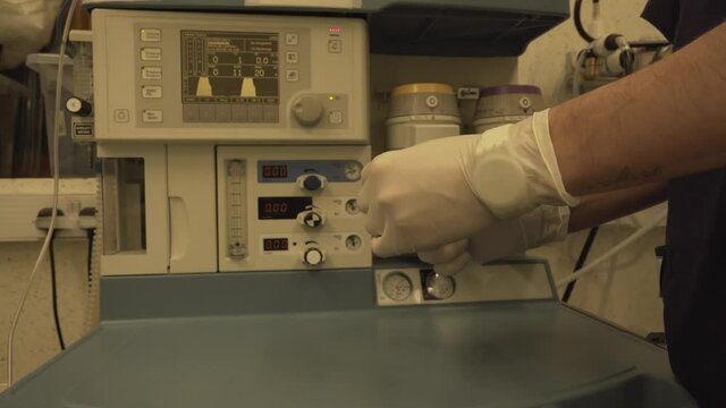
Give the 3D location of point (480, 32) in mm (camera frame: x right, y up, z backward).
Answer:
(250, 365, -1044)

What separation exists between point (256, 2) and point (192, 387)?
1.91ft

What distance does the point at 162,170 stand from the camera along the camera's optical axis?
0.85 m

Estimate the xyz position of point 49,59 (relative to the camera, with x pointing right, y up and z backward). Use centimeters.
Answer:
(-70, 32, -109)

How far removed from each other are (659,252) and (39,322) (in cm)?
136

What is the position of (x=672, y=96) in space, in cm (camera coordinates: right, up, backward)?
(25, 9, -40)

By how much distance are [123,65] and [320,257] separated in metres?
0.45

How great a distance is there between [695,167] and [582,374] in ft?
0.95

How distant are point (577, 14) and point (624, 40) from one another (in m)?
0.17

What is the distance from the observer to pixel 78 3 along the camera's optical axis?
3.58 ft

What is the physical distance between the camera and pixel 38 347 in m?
1.22

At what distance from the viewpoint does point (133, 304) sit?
32.8 inches

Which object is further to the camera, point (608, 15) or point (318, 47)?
point (608, 15)

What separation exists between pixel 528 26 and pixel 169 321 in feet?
2.88

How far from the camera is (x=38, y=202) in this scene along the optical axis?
44.6 inches

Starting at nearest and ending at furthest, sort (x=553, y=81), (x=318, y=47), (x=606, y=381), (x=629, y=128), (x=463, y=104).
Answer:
(x=629, y=128) → (x=606, y=381) → (x=318, y=47) → (x=463, y=104) → (x=553, y=81)

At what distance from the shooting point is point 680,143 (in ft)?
1.34

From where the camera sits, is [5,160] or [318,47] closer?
[318,47]

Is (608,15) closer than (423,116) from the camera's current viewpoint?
No

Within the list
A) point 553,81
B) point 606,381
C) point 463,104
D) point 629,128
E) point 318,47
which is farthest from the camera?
point 553,81

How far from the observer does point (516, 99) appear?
0.96m

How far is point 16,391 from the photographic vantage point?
545mm

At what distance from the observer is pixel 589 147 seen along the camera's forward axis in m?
0.46
